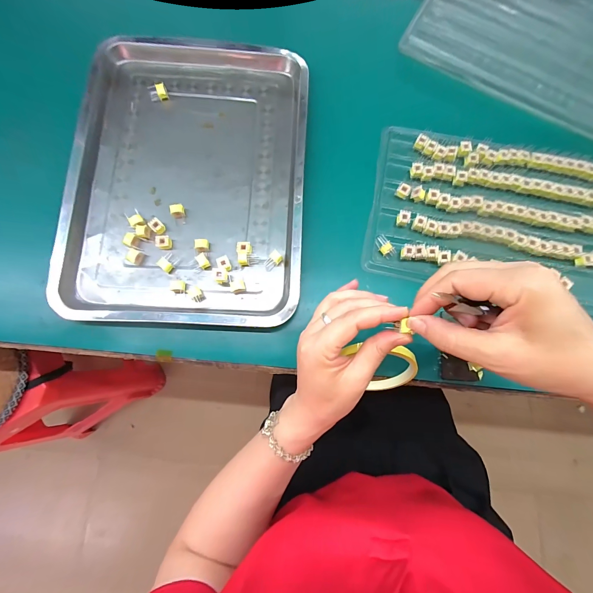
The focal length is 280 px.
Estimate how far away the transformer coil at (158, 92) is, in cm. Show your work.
Endpoints: (149, 92), (168, 92)
True size ≈ 2.6 cm
Size in pixels = 168 − 149 = 19 px
Distance = focal length × true size / size in pixels = 280 × 2.6 / 19 = 38.3 cm
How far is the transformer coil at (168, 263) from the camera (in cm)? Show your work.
Endpoints: (173, 253), (161, 270)
True size ≈ 2.5 cm
Size in pixels = √((173 − 161)² + (270 − 253)²) = 21 px
Distance = focal length × true size / size in pixels = 280 × 2.5 / 21 = 33.3 cm
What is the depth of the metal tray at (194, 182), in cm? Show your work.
Endpoints: (178, 40), (178, 324)
True size ≈ 36.8 cm
Size in pixels = 324 − 40 = 284 px
Distance = focal length × true size / size in pixels = 280 × 36.8 / 284 = 36.3 cm
